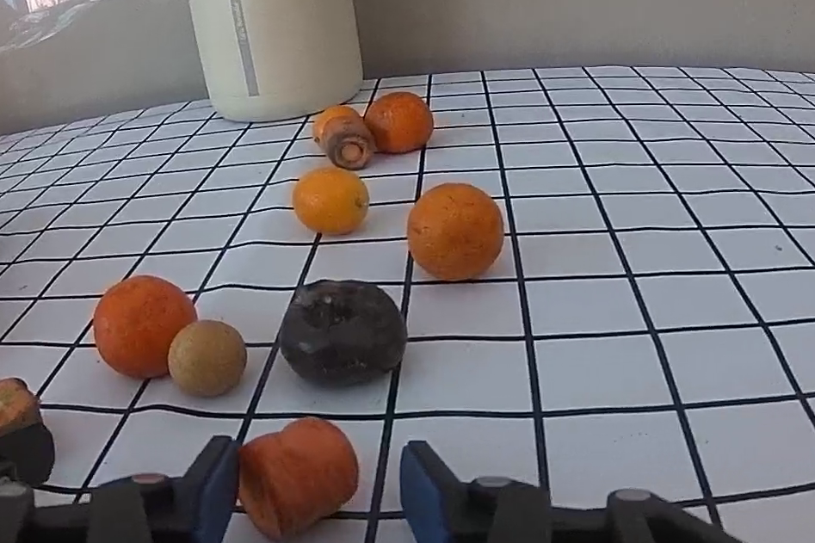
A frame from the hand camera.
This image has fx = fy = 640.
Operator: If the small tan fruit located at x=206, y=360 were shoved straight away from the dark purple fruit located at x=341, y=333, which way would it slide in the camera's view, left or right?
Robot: left
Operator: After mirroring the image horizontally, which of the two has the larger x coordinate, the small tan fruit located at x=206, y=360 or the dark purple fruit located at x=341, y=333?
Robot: the small tan fruit
